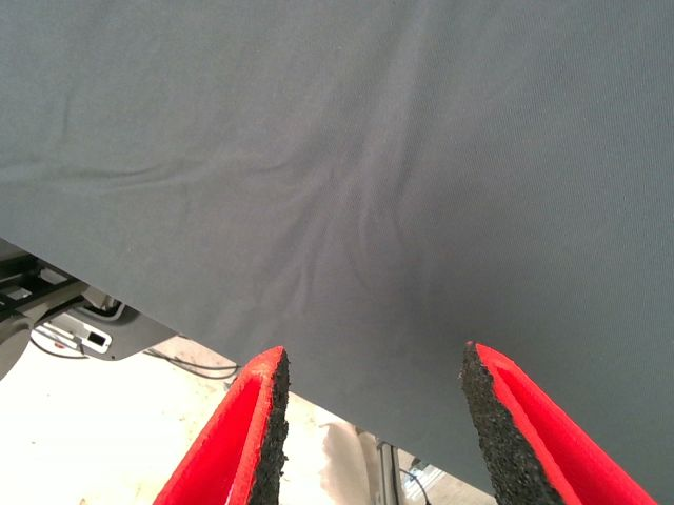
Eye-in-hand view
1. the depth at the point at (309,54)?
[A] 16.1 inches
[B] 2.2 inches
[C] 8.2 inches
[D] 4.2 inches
C
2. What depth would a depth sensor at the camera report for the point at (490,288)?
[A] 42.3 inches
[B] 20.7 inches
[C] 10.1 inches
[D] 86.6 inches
C
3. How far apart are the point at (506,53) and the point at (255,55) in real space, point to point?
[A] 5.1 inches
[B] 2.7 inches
A
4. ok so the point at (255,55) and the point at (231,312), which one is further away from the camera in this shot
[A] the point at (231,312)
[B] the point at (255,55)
A
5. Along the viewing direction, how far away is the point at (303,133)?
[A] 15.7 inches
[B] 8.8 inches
B
